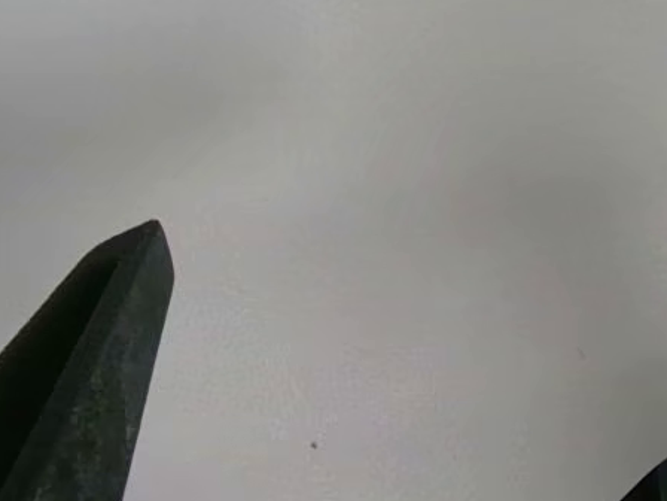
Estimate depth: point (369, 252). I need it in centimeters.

24.6

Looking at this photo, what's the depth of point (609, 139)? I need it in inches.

9.9

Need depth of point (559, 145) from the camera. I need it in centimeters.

24.9

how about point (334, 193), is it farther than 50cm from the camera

No.

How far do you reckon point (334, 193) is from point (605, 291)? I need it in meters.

0.080

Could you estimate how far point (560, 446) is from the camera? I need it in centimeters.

26.3

